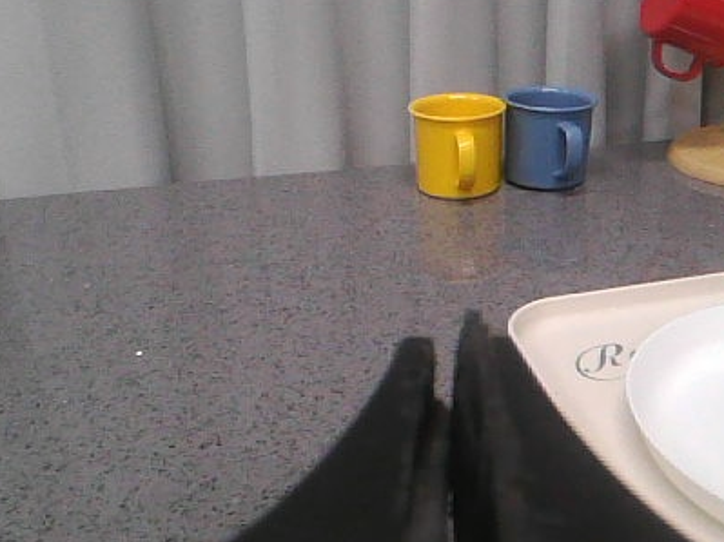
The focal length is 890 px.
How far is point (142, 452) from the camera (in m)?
0.399
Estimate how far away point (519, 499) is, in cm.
7.8
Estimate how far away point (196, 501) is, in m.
0.368
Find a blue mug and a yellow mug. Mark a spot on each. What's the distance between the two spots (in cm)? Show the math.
Blue mug: at (550, 118), depth ≈ 68.5 cm
Yellow mug: at (456, 124), depth ≈ 66.5 cm
Gap across the image ≈ 7.3 cm
Depth gap = 68.5 − 66.5 = 2.0 cm
Total distance = √(gap across the image² + depth gap²) = √(7.3² + 2.0²) = 7.6 cm
